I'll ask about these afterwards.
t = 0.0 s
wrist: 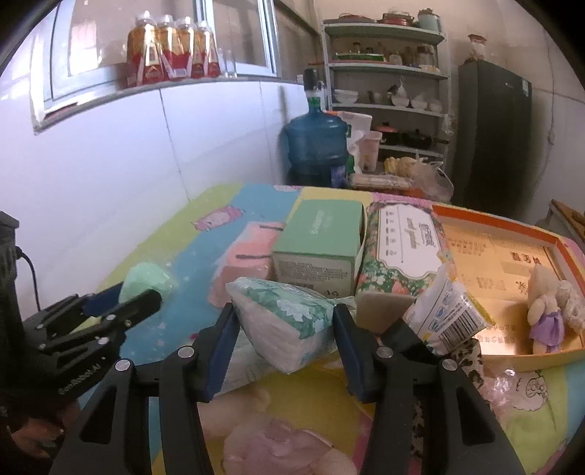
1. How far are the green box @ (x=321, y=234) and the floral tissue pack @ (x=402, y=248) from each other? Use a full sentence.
Measured point to point, the green box @ (x=321, y=234) and the floral tissue pack @ (x=402, y=248) are 6.7 cm apart.
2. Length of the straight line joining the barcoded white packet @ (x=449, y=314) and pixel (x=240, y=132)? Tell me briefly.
Straight-line distance, the barcoded white packet @ (x=449, y=314) to pixel (x=240, y=132): 67.0 cm.
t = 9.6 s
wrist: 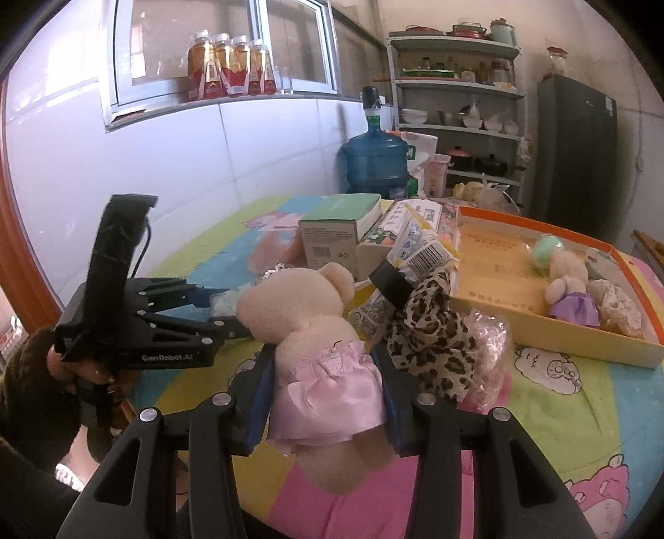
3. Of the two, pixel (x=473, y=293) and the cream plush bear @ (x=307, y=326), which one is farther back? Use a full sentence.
In this photo, of pixel (x=473, y=293) and the cream plush bear @ (x=307, y=326), the more distant one is pixel (x=473, y=293).
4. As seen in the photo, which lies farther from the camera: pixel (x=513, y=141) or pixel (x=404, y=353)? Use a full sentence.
Of pixel (x=513, y=141) and pixel (x=404, y=353), the more remote from the camera is pixel (x=513, y=141).
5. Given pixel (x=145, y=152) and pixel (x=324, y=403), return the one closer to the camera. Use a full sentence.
Of pixel (x=145, y=152) and pixel (x=324, y=403), the shallower in depth is pixel (x=324, y=403).
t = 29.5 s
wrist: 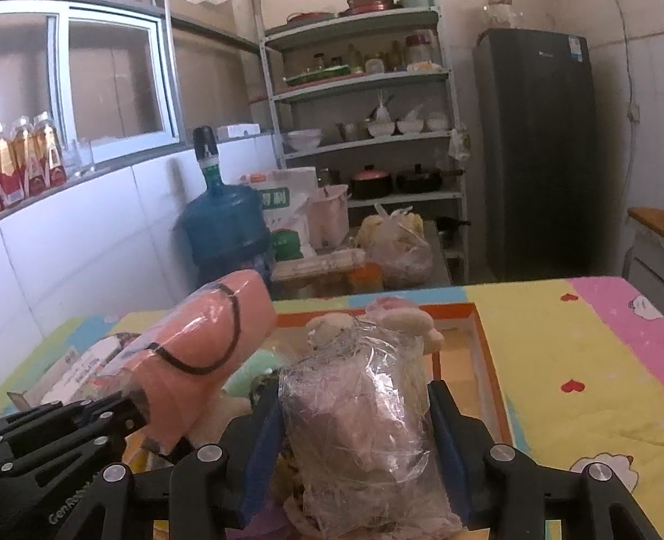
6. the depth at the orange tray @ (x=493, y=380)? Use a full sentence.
The distance between the lens and the orange tray @ (x=493, y=380) is 18.8 cm.
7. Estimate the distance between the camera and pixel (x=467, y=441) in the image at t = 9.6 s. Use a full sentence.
Pixel (x=467, y=441) in the image at t = 9.6 s is at a depth of 6.1 cm.
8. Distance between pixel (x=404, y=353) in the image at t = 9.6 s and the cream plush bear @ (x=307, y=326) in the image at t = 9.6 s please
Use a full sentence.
Between pixel (x=404, y=353) in the image at t = 9.6 s and the cream plush bear @ (x=307, y=326) in the image at t = 9.6 s, the distance is 7.5 cm.
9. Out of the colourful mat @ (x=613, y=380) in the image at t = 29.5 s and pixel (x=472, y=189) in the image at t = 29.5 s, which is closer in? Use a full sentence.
Comparing the colourful mat @ (x=613, y=380) in the image at t = 29.5 s and pixel (x=472, y=189) in the image at t = 29.5 s, the smaller distance from the camera belongs to the colourful mat @ (x=613, y=380) in the image at t = 29.5 s.
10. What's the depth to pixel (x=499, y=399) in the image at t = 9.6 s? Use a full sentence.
From where the picture was taken, pixel (x=499, y=399) in the image at t = 9.6 s is about 13.5 cm away.
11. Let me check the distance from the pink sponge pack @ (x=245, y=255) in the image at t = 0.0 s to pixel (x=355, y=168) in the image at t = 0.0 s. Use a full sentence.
Measured point to point, the pink sponge pack @ (x=245, y=255) in the image at t = 0.0 s and pixel (x=355, y=168) in the image at t = 0.0 s are 117.2 cm apart.
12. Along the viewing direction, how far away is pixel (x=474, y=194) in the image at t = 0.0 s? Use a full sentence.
From where the picture was taken, pixel (x=474, y=194) in the image at t = 0.0 s is about 130.4 cm away.
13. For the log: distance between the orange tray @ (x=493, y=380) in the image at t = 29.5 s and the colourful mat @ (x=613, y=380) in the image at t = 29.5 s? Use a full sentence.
A string stretched from the orange tray @ (x=493, y=380) in the image at t = 29.5 s to the colourful mat @ (x=613, y=380) in the image at t = 29.5 s would measure 11.3 cm.
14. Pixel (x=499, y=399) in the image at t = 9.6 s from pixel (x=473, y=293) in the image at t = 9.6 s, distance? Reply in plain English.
Straight-line distance, pixel (x=499, y=399) in the image at t = 9.6 s to pixel (x=473, y=293) in the image at t = 9.6 s: 11.4 cm.
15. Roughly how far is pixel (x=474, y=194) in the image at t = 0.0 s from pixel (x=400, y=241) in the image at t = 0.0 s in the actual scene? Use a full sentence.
Pixel (x=474, y=194) in the image at t = 0.0 s and pixel (x=400, y=241) in the image at t = 0.0 s are 185.3 cm apart.
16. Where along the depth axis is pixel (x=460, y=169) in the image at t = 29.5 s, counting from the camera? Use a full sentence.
Pixel (x=460, y=169) in the image at t = 29.5 s sits 168.3 cm from the camera.
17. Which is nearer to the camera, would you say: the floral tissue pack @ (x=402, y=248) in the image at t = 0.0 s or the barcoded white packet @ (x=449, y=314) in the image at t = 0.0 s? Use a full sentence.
Of the two, the floral tissue pack @ (x=402, y=248) in the image at t = 0.0 s and the barcoded white packet @ (x=449, y=314) in the image at t = 0.0 s, the one nearest the camera is the barcoded white packet.
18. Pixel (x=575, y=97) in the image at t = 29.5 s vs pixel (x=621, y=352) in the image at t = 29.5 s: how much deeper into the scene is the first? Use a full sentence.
Pixel (x=575, y=97) in the image at t = 29.5 s sits deeper in the scene than pixel (x=621, y=352) in the image at t = 29.5 s, by 98.2 cm.
